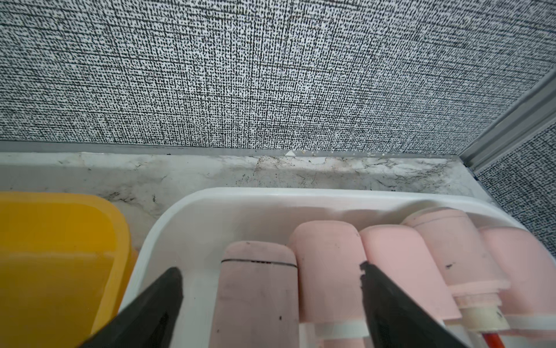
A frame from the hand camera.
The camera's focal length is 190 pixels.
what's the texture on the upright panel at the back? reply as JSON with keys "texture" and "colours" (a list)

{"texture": "speckled woven fabric", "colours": ["grey", "black"]}

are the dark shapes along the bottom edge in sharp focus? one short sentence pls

No, the dark shapes at the bottom edge are blurry.

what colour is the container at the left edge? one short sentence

The container at the left edge is yellow-orange.

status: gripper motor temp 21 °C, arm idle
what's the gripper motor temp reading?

21 °C

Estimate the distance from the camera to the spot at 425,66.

27.0 cm.

